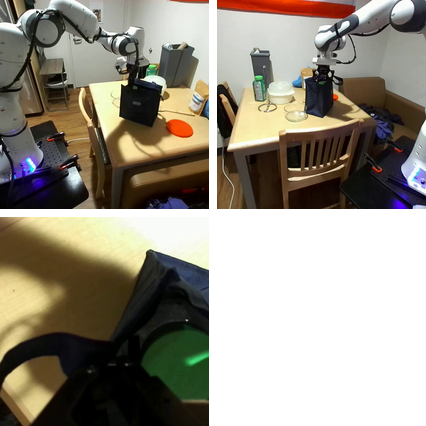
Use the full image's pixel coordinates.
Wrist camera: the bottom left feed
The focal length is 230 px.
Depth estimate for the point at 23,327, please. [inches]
16.4
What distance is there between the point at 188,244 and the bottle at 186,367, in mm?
255
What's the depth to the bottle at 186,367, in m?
0.138
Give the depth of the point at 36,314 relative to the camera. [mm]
406
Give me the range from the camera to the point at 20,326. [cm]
41.8
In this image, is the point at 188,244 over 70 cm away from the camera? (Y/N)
N
